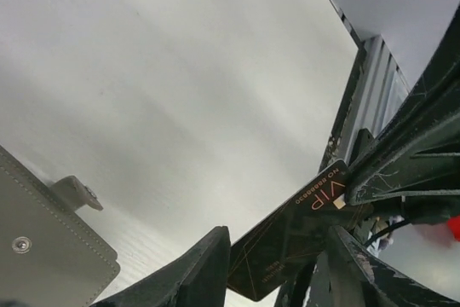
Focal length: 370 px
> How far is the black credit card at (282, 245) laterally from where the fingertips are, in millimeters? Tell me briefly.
From here, 2 mm right.
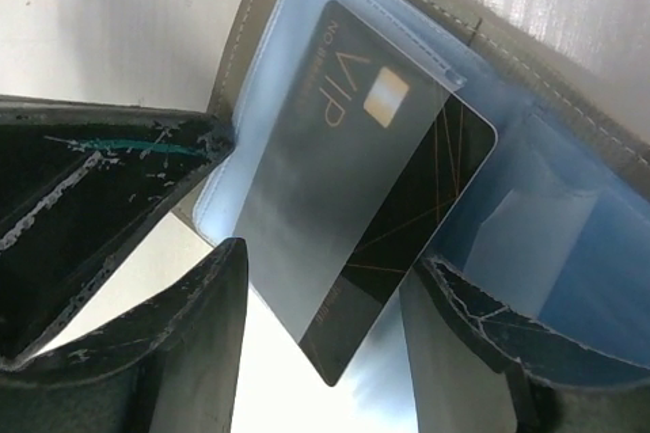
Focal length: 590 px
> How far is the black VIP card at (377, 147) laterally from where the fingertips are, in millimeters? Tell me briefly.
From here, 13 mm right.
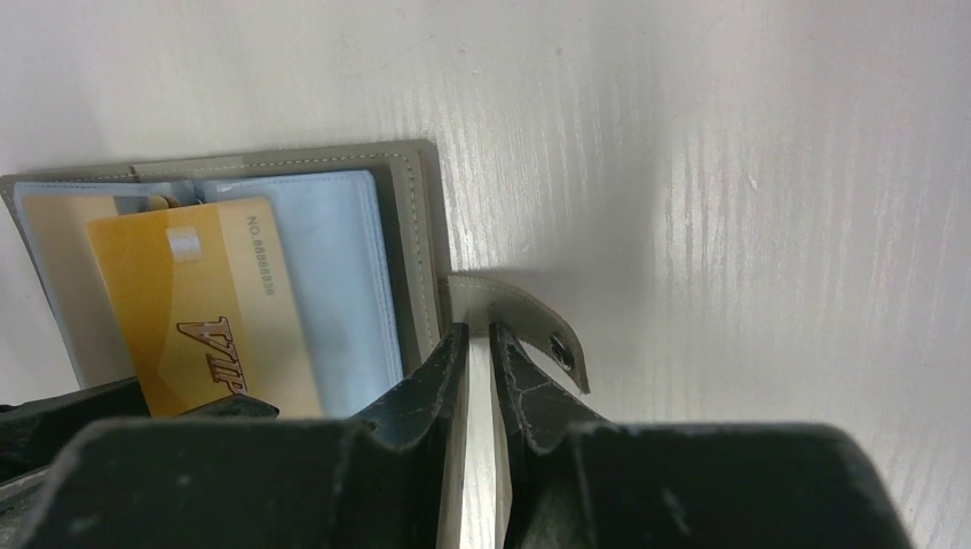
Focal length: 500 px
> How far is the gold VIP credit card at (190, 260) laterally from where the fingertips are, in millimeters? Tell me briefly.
From here, 89 mm left.
